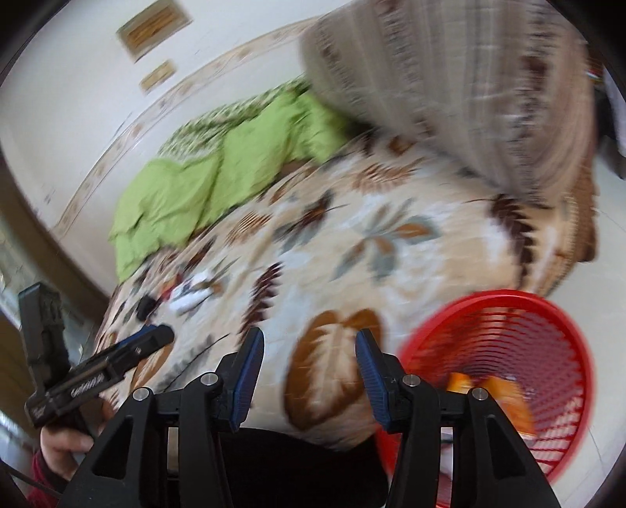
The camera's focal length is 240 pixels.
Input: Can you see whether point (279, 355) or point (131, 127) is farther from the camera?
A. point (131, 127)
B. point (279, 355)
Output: A
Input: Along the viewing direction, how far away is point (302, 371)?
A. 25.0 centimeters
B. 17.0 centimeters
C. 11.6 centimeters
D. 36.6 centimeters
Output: A
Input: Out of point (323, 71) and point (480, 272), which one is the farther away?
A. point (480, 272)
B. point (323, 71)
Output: B
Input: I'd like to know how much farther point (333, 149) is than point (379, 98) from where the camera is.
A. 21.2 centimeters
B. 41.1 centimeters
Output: A
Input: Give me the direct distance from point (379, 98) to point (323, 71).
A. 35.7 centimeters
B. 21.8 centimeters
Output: B
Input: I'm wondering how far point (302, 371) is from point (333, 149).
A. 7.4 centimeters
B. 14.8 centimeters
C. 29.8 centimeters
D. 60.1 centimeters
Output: D
